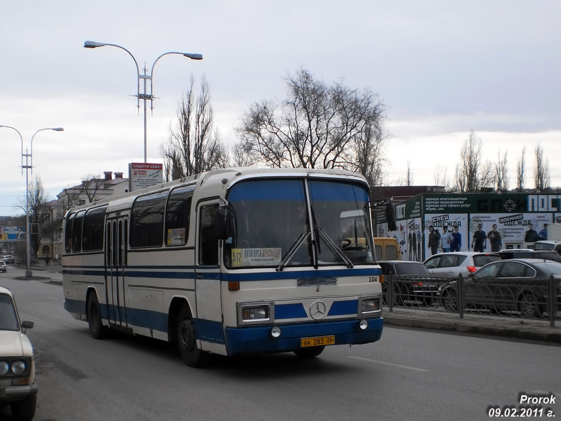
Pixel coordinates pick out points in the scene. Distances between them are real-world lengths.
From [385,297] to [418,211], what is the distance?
24.6m

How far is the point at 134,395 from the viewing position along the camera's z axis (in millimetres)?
8180

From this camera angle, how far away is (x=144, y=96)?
28062 millimetres

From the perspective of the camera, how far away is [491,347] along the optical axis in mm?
11688

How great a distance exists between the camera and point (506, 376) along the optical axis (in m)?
8.73

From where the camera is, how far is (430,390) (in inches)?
309

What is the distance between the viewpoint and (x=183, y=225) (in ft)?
33.5

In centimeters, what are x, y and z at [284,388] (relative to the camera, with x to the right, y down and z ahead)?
(5, 227, 823)

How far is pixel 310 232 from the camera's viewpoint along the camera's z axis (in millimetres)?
9000

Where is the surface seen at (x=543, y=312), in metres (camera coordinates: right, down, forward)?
(5.59, 2.17, 13.71)

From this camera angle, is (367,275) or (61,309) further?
(61,309)

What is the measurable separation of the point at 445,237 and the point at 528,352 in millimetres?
30533

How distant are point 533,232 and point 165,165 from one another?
25.7 metres

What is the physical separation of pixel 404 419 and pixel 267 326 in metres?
2.57

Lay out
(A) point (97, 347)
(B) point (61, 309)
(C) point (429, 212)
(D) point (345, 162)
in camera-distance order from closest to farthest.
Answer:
(A) point (97, 347) → (B) point (61, 309) → (C) point (429, 212) → (D) point (345, 162)

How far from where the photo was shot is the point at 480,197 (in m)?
41.2

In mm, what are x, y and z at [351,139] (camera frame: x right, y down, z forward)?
(6153, -6106, 55562)

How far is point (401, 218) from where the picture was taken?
1806 inches

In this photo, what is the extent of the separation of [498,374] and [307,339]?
270 centimetres

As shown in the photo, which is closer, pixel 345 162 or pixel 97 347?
pixel 97 347

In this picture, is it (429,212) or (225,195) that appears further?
(429,212)

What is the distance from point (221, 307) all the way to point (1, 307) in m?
2.74

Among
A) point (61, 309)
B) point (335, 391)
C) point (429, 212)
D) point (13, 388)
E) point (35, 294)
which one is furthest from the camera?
point (429, 212)
